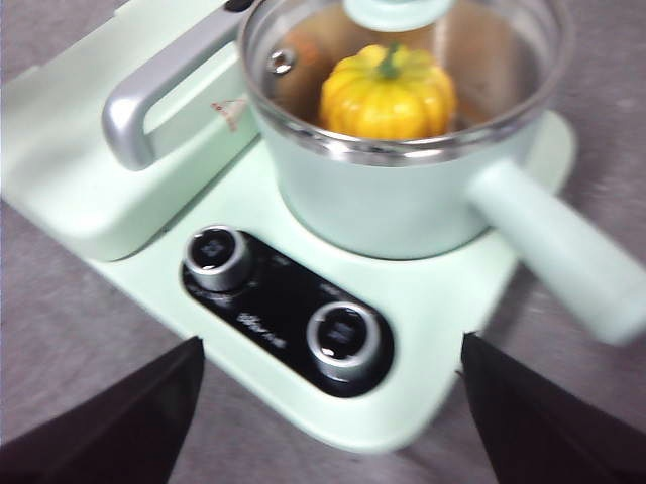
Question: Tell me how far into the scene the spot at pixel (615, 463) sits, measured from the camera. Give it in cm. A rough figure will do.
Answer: 7cm

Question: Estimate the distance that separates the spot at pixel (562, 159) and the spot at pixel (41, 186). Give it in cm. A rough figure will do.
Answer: 32cm

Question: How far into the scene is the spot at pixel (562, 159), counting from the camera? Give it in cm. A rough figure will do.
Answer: 29cm

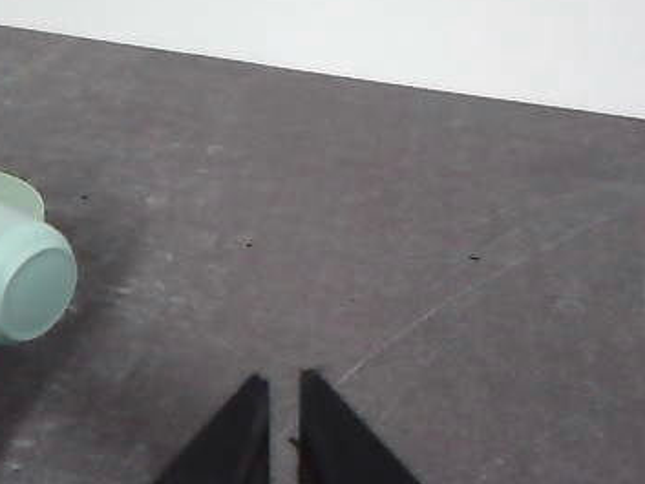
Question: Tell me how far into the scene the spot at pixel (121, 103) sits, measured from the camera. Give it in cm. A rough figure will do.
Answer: 61cm

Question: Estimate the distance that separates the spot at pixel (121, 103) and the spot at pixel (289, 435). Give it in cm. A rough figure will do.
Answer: 36cm

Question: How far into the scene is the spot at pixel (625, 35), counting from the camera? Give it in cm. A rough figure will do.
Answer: 70cm

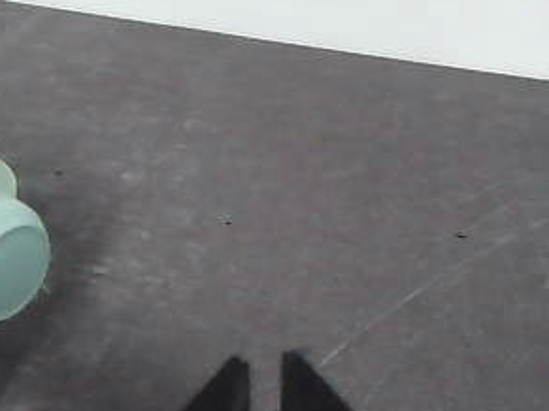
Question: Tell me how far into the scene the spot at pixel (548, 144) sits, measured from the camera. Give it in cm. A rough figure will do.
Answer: 61cm

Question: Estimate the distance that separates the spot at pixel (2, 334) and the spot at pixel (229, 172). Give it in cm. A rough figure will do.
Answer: 19cm

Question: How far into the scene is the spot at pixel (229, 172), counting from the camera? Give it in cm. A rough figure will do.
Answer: 51cm

